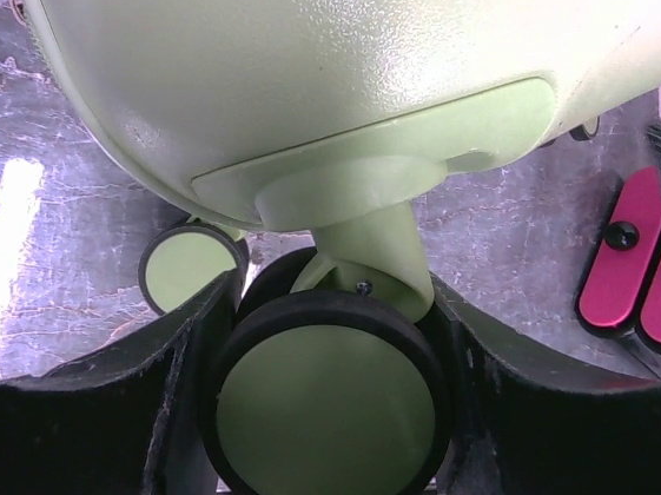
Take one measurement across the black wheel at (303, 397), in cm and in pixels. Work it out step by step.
True size: about 5.1 cm
Edges: (202, 397), (449, 397)
Size in the image = 449 - 202 = 247 px
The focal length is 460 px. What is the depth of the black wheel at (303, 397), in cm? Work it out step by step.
Distance = focal length * true size / size in the image = 460 * 5.1 / 247 = 9.5 cm
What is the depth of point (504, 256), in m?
0.424
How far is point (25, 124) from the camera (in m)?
0.243
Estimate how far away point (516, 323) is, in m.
0.439
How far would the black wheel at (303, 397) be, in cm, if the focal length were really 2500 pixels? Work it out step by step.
Distance = focal length * true size / size in the image = 2500 * 5.1 / 247 = 51.6 cm
